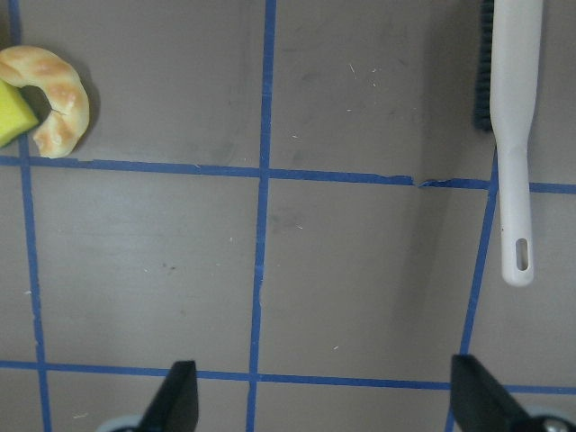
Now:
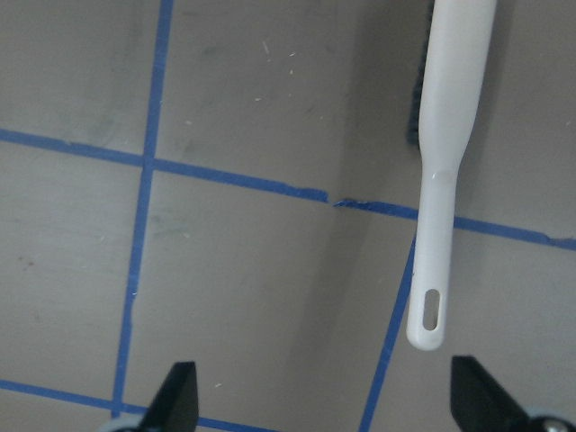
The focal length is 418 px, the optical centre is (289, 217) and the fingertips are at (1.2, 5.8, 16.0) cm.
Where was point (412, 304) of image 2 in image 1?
[505, 252]
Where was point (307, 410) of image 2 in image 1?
[410, 360]
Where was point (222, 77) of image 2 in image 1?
[319, 97]
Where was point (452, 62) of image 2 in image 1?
[513, 62]
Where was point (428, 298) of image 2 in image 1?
[519, 245]
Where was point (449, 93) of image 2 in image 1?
[514, 86]
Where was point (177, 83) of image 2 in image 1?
[283, 106]
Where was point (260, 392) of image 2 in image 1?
[370, 349]
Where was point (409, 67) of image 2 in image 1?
[469, 68]
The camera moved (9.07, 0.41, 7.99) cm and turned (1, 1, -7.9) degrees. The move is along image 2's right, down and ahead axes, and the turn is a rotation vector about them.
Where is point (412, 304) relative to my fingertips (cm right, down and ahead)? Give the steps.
In image 1: (505, 252)
Lens distortion: small
With the camera's turn undone = (505, 252) rotated by (-1, -1, 7.9) degrees = (489, 288)
Disparity in x = 489 − 412 = 77 px
Pixels from centre = 489 − 289 = 200 px
Depth = (focal length × move right − pixels from centre × move ahead) / disparity = (418 × 9.07 − 200 × 7.99) / 77 = (3791.26 − 1598) / 77 = 2193.26 / 77 = 28.5 cm
Right of the camera = (x − centre x) × depth / focal length = (412 − 289) × 28.5 / 418 = 8.4 cm
Down from the camera = (y − centre y) × depth / focal length = (304 − 217) × 28.5 / 418 = 5.9 cm
Offset = (right, down, depth) − fingertips = (8.4, 5.9, 28.5) − (1.2, 5.8, 16.0) = (7.2, 0.1, 12.5) cm
If I closed now, would that point be between the fingertips? no
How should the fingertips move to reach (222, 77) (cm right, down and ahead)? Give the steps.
In image 1: (319, 97)
Lens distortion: small
With the camera's turn undone = (319, 97) rotated by (-1, -1, 7.9) degrees = (327, 110)
Disparity in x = 327 − 222 = 105 px
Pixels from centre = 327 − 289 = 38 px
Depth = (focal length × move right − pixels from centre × move ahead) / disparity = (418 × 9.07 − 38 × 7.99) / 105 = (3791.26 − 303.62) / 105 = 3487.64 / 105 = 33.2 cm
Right of the camera = (x − centre x) × depth / focal length = (222 − 289) × 33.2 / 418 = -5.3 cm
Down from the camera = (y − centre y) × depth / focal length = (77 − 217) × 33.2 / 418 = -11.1 cm
Offset = (right, down, depth) − fingertips = (-5.3, -11.1, 33.2) − (1.2, 5.8, 16.0) = (-6.5, -16.9, 17.2) cm
If I closed now, would that point be between the fingertips? no
